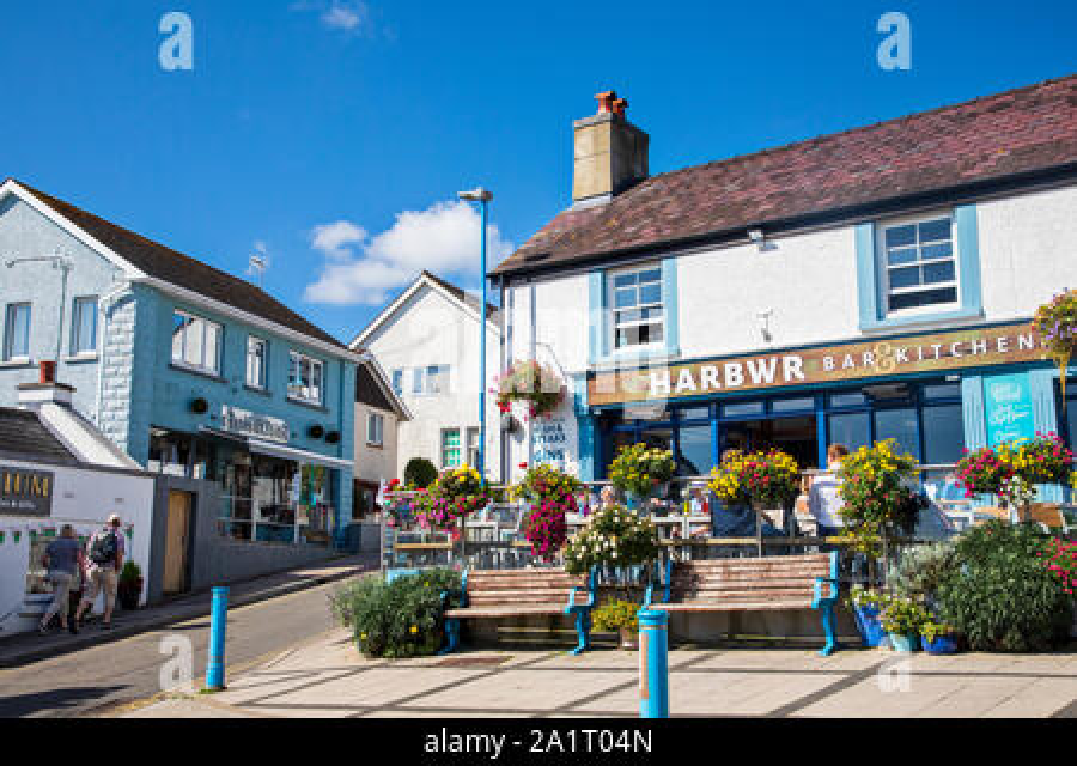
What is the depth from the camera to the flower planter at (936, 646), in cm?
960.9
